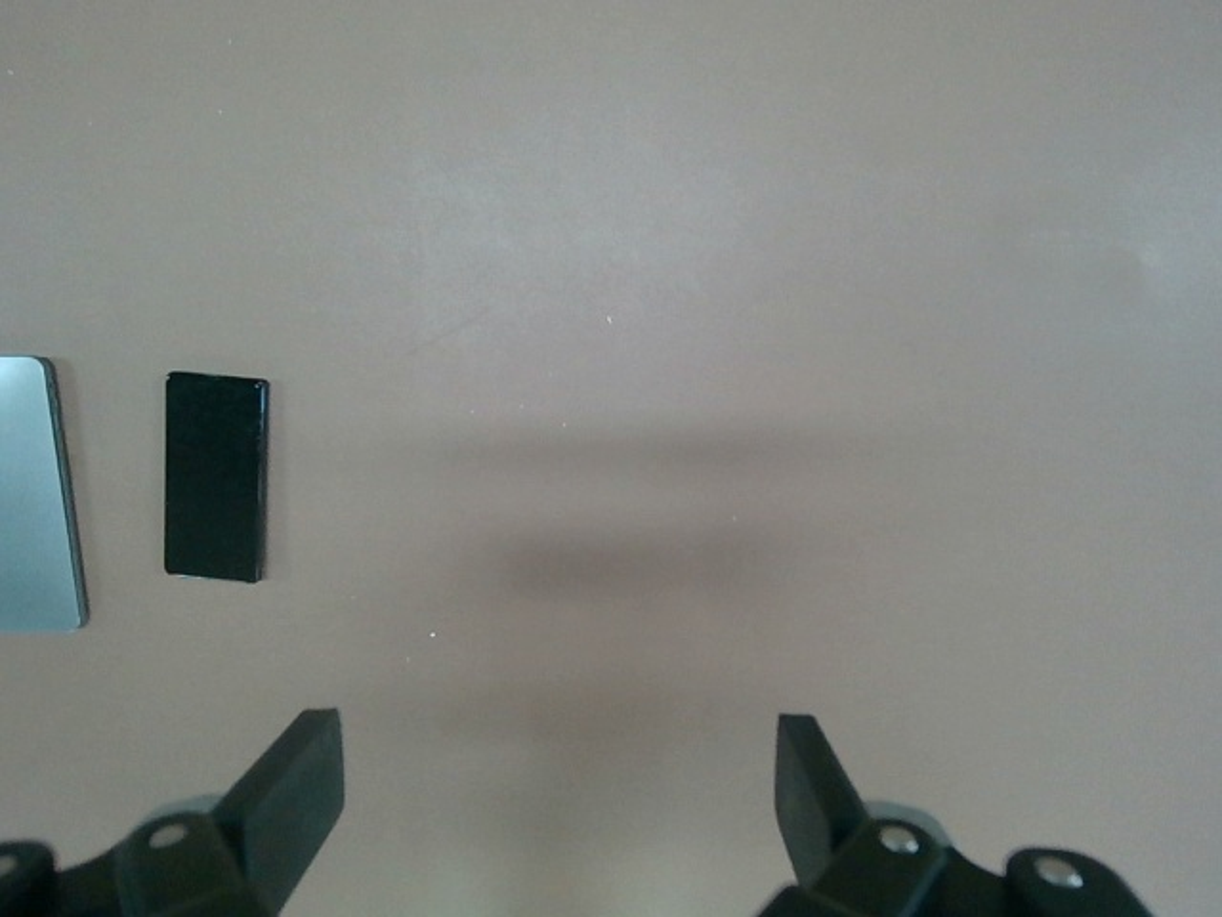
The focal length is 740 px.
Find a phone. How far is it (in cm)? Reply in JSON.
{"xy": [214, 411], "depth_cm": 54.8}
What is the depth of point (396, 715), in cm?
59.7
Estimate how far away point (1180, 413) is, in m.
0.572
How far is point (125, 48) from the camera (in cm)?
50.3
